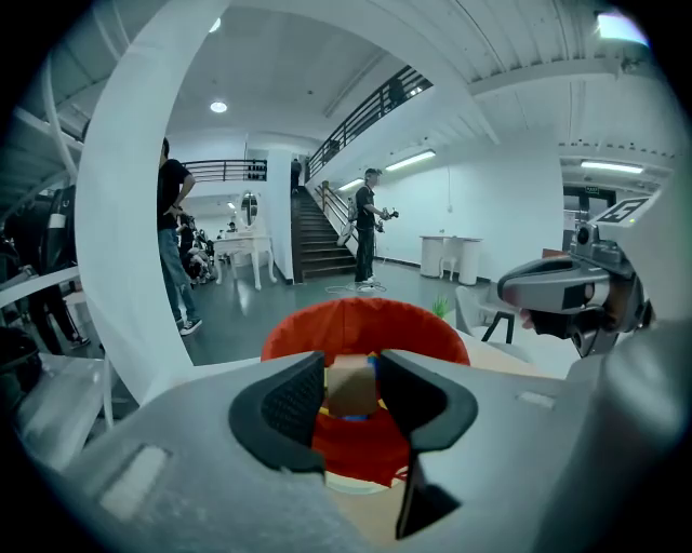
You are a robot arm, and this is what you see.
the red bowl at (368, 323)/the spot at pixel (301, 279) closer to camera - The red bowl at (368, 323).
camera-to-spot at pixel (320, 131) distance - 5.26 m.
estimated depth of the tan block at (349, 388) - 0.08 m.
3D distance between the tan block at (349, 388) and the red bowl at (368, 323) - 0.14 m.
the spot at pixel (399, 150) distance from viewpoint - 2.94 m.
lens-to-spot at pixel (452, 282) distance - 2.49 m.
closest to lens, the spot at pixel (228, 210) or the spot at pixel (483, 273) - The spot at pixel (483, 273).
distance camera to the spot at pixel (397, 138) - 2.33 m.
